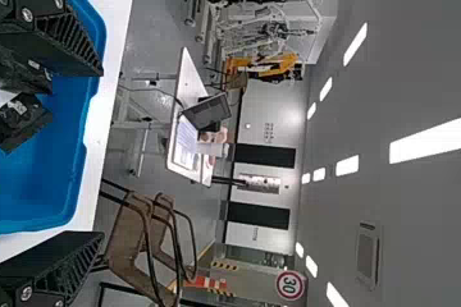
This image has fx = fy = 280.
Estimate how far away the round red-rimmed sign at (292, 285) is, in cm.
434.5
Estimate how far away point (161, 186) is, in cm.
336.2
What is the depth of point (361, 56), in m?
4.970
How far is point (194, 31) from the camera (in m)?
3.957
